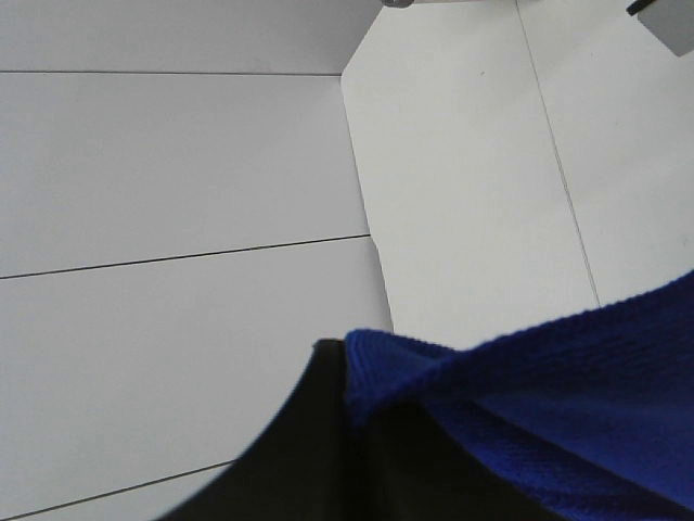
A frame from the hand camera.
- farther from camera: the spot at (152, 206) or the spot at (361, 197)? Answer in a sentence.
- In this photo, of the spot at (152, 206) and the spot at (361, 197), the more distant one is the spot at (361, 197).
- farther from camera: the spot at (226, 294) or the spot at (155, 494)? Answer in a sentence.
- In this photo, of the spot at (226, 294) and the spot at (155, 494), the more distant one is the spot at (226, 294).
- farther from camera: the spot at (398, 74) or the spot at (31, 410)? Answer in a sentence.
- In this photo, of the spot at (398, 74) and the spot at (31, 410), the more distant one is the spot at (398, 74).
- What depth does the camera see the spot at (297, 216) at in centimeters? Answer in a sentence.
- The distance from the camera to the spot at (297, 216) is 110.9 cm.
- I want to know how far the spot at (361, 197) is from the spot at (226, 294). Answer in centimeters. Answer in a sentence.
- The Euclidean distance from the spot at (361, 197) to the spot at (226, 294) measures 36.7 cm.
